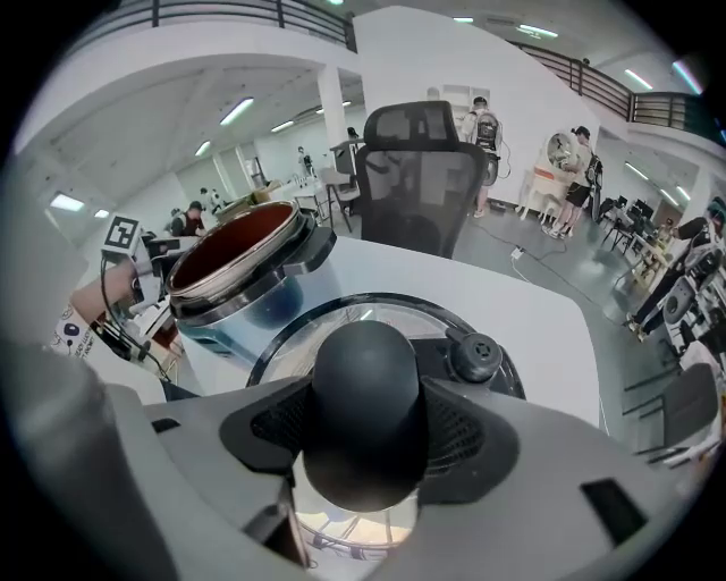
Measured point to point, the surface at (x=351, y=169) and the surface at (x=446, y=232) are 2159 mm apart.
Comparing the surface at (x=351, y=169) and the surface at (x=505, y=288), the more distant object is the surface at (x=351, y=169).
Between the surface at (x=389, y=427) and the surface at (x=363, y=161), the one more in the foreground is the surface at (x=389, y=427).
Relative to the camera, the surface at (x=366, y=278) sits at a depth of 409 mm.
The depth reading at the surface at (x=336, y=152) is 1965 mm.
